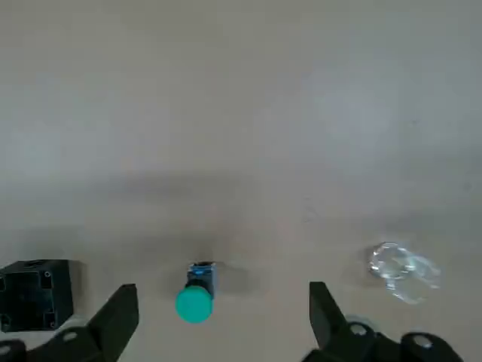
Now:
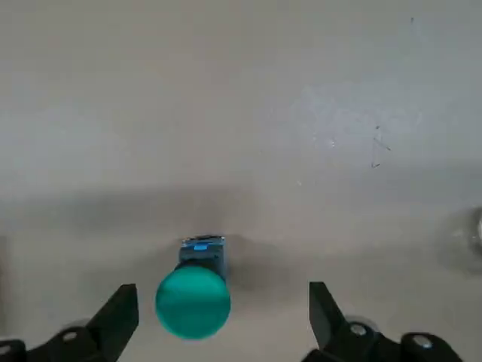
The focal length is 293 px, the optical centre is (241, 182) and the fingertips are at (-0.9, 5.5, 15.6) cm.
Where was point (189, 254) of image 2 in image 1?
[193, 276]
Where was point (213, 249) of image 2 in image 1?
[207, 273]
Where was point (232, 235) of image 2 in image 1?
[220, 262]
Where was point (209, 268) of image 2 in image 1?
[204, 287]
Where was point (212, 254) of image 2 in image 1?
[206, 276]
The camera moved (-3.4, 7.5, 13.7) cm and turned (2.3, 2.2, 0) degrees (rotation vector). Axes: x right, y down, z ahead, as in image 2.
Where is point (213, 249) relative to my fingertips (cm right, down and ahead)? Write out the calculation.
Same point in image 1: (207, 273)
Lens distortion: small
Corrected for the turn = (207, 273) rotated by (-2.3, -2.2, 0) degrees = (195, 287)
Disparity in y = 287 - 249 = 38 px
Pixels from centre = 287 - 182 = 105 px
Depth = (focal length * move down - pixels from centre * move ahead) / disparity = (293 * 7.5 - 105 * 13.7) / 38 = (2197.5 - 1438.5) / 38 = 759 / 38 = 20.0 cm
Right of the camera = (x - centre x) * depth / focal length = (213 - 241) * 20.0 / 293 = -1.9 cm
Down from the camera = (y - centre y) * depth / focal length = (249 - 182) * 20.0 / 293 = 4.6 cm
Offset = (right, down, depth) - fingertips = (-1.9, 4.6, 20.0) - (-0.9, 5.5, 15.6) = (-1.0, -0.9, 4.4) cm
Between the fingers? no
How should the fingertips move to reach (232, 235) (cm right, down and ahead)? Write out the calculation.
Same point in image 1: (220, 262)
Lens distortion: small
Corrected for the turn = (220, 262) rotated by (-2.3, -2.2, 0) degrees = (208, 275)
Disparity in y = 275 - 235 = 40 px
Pixels from centre = 275 - 182 = 93 px
Depth = (focal length * move down - pixels from centre * move ahead) / disparity = (293 * 7.5 - 93 * 13.7) / 40 = (2197.5 - 1274.1) / 40 = 923.4 / 40 = 23.1 cm
Right of the camera = (x - centre x) * depth / focal length = (232 - 241) * 23.1 / 293 = -0.7 cm
Down from the camera = (y - centre y) * depth / focal length = (235 - 182) * 23.1 / 293 = 4.2 cm
Offset = (right, down, depth) - fingertips = (-0.7, 4.2, 23.1) - (-0.9, 5.5, 15.6) = (0.2, -1.3, 7.5) cm
Between the fingers? no
